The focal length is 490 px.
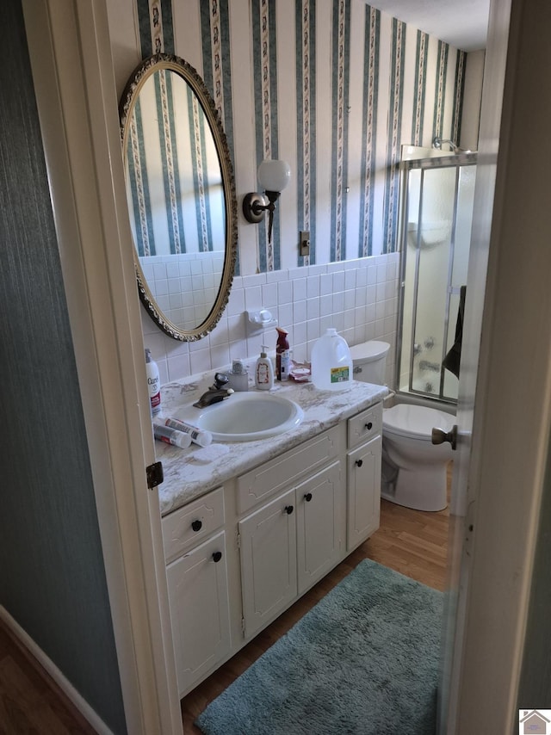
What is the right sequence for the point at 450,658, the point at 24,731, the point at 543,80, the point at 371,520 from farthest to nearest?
the point at 371,520 → the point at 24,731 → the point at 450,658 → the point at 543,80

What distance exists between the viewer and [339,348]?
6.93 feet

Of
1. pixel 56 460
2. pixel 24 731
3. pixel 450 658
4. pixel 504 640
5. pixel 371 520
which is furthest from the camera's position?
pixel 371 520

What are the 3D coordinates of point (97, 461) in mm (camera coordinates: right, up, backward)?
(-374, -198, -1035)

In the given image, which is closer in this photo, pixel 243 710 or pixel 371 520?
pixel 243 710

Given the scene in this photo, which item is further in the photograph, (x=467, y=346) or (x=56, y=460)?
(x=56, y=460)

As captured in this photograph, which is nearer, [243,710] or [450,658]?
[450,658]

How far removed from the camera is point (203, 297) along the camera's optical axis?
197 centimetres

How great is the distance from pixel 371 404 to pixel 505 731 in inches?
58.4

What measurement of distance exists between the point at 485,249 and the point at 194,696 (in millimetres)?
1621

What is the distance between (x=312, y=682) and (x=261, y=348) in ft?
4.30

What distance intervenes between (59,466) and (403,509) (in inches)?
74.4

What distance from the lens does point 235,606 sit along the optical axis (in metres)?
1.59

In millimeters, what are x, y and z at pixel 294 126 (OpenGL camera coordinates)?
(83, 1084, -2209)

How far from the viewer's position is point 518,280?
0.45m

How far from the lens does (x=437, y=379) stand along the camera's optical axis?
3264 millimetres

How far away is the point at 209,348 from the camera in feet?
6.73

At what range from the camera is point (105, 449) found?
1005 mm

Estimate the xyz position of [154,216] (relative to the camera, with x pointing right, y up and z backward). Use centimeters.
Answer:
(-43, 54, -176)

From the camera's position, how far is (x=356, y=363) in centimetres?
262

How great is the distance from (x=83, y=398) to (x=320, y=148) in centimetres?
187

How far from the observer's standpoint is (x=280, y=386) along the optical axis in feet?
6.80

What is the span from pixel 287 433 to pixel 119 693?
0.85m
